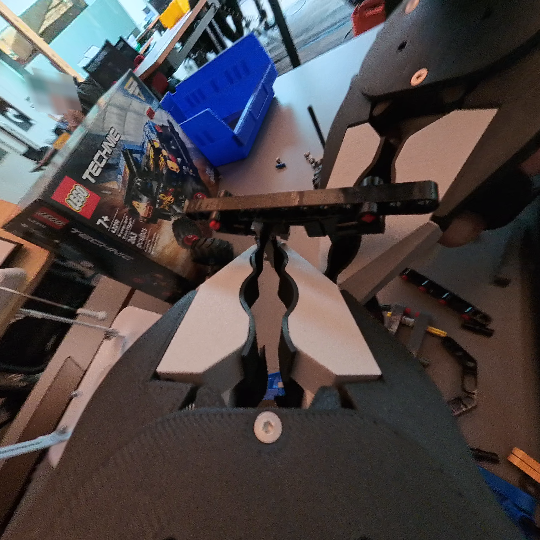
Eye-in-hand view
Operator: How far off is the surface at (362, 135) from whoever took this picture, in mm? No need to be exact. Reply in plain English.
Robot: Seen from the camera, the surface at (362, 135) lies at a depth of 115 millimetres.
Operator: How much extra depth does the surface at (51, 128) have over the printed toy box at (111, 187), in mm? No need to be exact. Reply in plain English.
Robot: The difference in camera distance, the surface at (51, 128) minus the printed toy box at (111, 187), is 4337 millimetres.
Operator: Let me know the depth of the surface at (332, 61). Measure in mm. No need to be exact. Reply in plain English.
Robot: Relative to the camera, the surface at (332, 61) sits at a depth of 420 millimetres.
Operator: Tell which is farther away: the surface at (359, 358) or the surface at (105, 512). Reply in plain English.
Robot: For the surface at (359, 358) versus the surface at (105, 512), the deeper object is the surface at (359, 358).
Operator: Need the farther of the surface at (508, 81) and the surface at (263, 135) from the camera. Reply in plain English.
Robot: Of the surface at (508, 81) and the surface at (263, 135), the more distant from the viewpoint is the surface at (263, 135).
